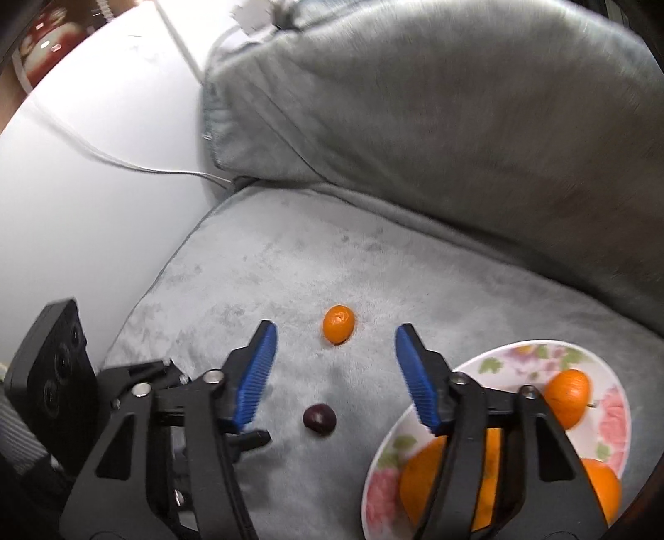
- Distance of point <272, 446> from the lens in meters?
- 0.155 m
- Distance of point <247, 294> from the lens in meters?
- 0.255 m
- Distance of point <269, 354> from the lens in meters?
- 0.105 m
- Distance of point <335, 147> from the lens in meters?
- 0.227 m
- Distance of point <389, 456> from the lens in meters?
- 0.110 m
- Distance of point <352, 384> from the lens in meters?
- 0.169 m
